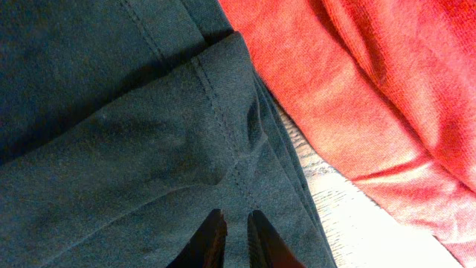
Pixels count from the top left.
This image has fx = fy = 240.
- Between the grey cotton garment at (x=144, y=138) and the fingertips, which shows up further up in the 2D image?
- the grey cotton garment at (x=144, y=138)
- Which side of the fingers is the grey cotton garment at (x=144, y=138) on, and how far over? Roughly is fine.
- left 4 cm
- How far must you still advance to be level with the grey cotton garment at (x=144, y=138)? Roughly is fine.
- 2 cm
